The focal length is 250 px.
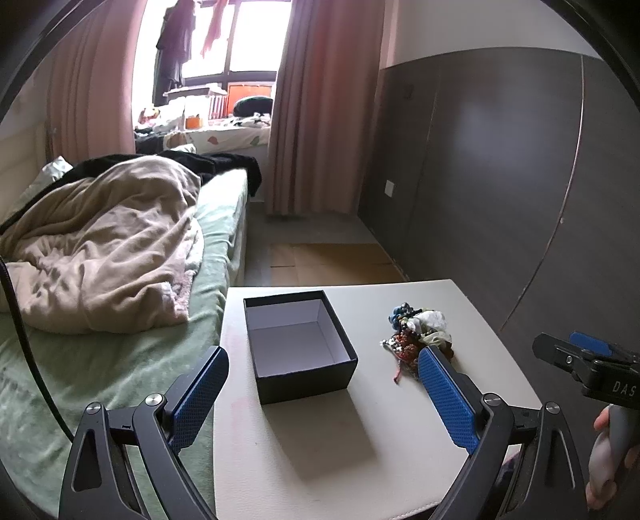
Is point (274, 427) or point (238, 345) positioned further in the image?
point (238, 345)

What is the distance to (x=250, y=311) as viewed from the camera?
0.295 m

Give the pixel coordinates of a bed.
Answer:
[100,360]

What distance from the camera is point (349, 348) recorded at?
24.9 centimetres

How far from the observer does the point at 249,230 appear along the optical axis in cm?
149.8

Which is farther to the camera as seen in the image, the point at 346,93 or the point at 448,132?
the point at 346,93

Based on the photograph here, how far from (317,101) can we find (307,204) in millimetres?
720

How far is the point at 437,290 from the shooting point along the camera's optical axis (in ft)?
1.419

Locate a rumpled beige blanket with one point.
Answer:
[104,248]

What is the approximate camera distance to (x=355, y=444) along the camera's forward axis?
20.7cm

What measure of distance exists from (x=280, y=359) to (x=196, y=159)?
105.1 cm

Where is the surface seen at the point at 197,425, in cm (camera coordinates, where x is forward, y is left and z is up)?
(6.8, 4.5, -5.2)

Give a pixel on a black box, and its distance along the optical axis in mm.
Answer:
[298, 346], 304 mm

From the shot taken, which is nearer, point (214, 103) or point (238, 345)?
point (238, 345)

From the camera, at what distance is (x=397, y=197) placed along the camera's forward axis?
4.184 feet

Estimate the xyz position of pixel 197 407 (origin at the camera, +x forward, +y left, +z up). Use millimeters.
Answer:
(72, 45, -47)

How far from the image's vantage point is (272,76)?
72.04 inches

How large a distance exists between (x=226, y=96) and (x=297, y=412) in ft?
8.156

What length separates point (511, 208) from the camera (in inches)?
23.01

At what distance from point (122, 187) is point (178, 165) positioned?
0.642ft
